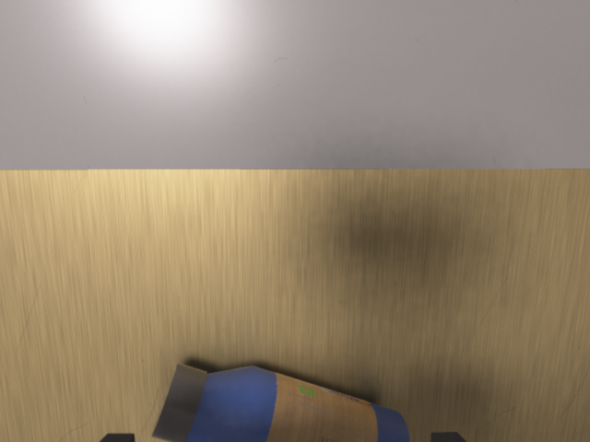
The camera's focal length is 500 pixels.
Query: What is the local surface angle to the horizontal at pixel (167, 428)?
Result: about 8 degrees
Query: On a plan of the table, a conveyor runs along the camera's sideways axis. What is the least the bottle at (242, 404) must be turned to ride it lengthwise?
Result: about 22 degrees
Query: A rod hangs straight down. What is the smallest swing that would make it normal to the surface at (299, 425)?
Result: about 45 degrees
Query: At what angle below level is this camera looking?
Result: about 75 degrees
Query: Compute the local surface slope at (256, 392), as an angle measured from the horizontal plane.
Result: about 66 degrees
